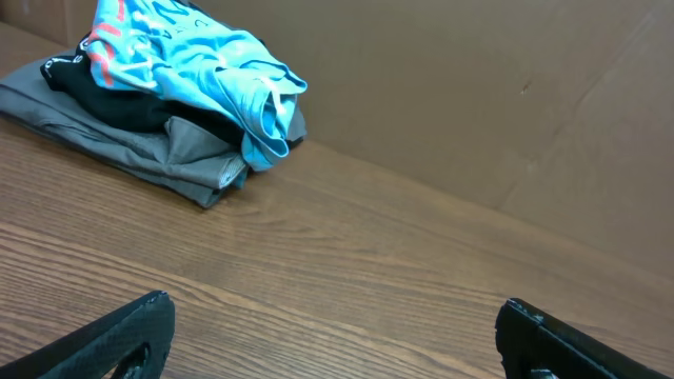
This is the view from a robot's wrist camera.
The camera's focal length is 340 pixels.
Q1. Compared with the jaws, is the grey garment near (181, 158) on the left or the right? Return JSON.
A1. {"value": "left"}

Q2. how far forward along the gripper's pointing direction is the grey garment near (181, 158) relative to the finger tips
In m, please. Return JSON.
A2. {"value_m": 0.249}

